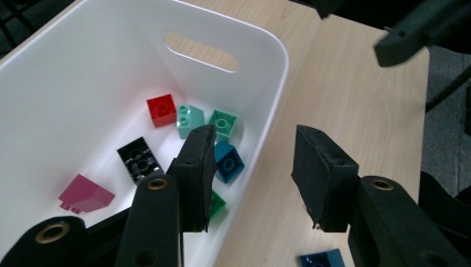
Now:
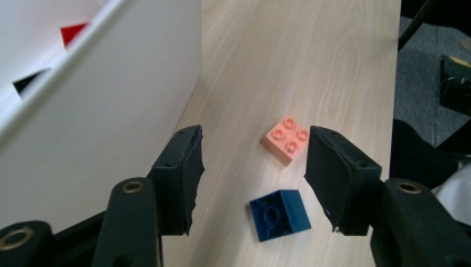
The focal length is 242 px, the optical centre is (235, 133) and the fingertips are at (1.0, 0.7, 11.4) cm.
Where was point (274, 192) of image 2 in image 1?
[321, 252]
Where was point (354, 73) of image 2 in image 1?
[386, 138]
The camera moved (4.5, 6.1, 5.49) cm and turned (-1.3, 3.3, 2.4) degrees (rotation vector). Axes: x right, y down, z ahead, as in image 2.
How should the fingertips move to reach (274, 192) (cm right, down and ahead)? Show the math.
In image 1: (321, 252)
Lens distortion: small
Corrected for the turn = (321, 252) rotated by (1.3, -3.3, -2.4) degrees = (309, 240)
Shift in y = 240 - 192 = 48 px
Pixels from centre = 240 - 133 = 107 px
Depth = (focal length * move down - pixels from centre * move ahead) / shift = (242 * 6.1 - 107 * 5.49) / 48 = (1476.2 - 587.43) / 48 = 888.77 / 48 = 18.5 cm
Right of the camera = (x - centre x) * depth / focal length = (274 - 235) * 18.5 / 242 = 3.0 cm
Down from the camera = (y - centre y) * depth / focal length = (192 - 133) * 18.5 / 242 = 4.5 cm
Offset = (right, down, depth) - fingertips = (3.0, 4.5, 18.5) - (1.0, 0.7, 11.4) = (2.0, 3.8, 7.1) cm
Between the fingers? no
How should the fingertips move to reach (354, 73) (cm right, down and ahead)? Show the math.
In image 1: (386, 138)
Lens distortion: small
Corrected for the turn = (386, 138) rotated by (1.3, -3.3, -2.4) degrees = (367, 127)
Shift in y = 127 - 73 = 54 px
Pixels from centre = 127 - 133 = -6 px
Depth = (focal length * move down - pixels from centre * move ahead) / shift = (242 * 6.1 - (-6) * 5.49) / 54 = (1476.2 - (-32.94)) / 54 = 1509.14 / 54 = 27.9 cm
Right of the camera = (x - centre x) * depth / focal length = (354 - 235) * 27.9 / 242 = 13.7 cm
Down from the camera = (y - centre y) * depth / focal length = (73 - 133) * 27.9 / 242 = -6.9 cm
Offset = (right, down, depth) - fingertips = (13.7, -6.9, 27.9) - (1.0, 0.7, 11.4) = (12.7, -7.6, 16.5) cm
Between the fingers? no
